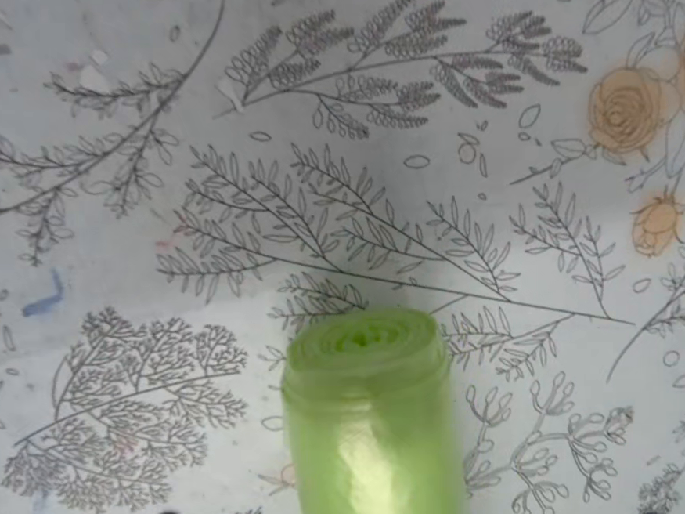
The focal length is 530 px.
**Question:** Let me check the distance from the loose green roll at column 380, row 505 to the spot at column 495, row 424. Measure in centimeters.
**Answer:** 6.8 centimetres

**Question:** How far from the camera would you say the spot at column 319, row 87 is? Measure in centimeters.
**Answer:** 16.0 centimetres

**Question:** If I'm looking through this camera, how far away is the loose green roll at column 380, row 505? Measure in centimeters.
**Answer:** 13.0 centimetres

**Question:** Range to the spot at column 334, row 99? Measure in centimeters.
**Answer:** 16.0 centimetres

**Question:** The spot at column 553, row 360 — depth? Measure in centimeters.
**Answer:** 18.0 centimetres

